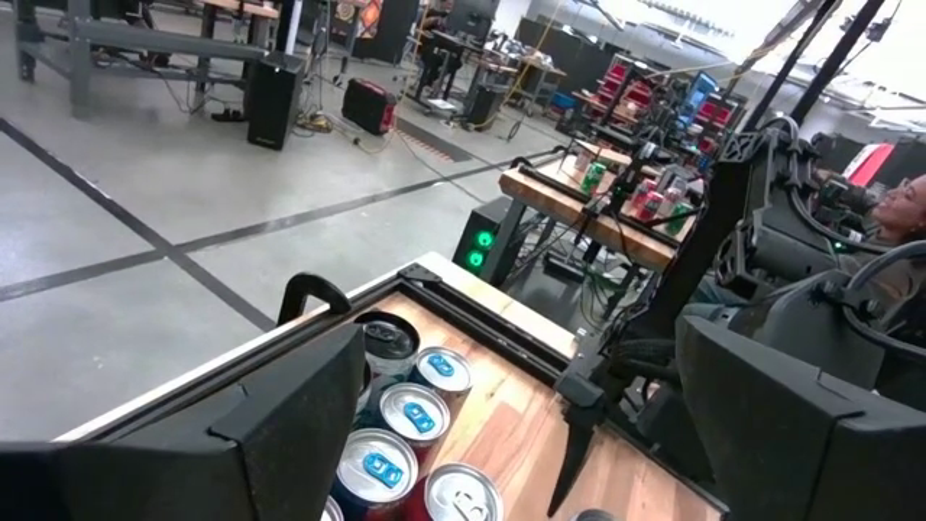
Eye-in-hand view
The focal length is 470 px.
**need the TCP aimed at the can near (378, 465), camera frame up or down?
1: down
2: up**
1

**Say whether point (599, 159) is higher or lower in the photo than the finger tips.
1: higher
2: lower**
1

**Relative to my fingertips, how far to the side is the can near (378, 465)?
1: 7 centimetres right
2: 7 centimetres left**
2

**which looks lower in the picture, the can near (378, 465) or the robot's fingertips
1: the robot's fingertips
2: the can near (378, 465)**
2

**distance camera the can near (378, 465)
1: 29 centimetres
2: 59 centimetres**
1

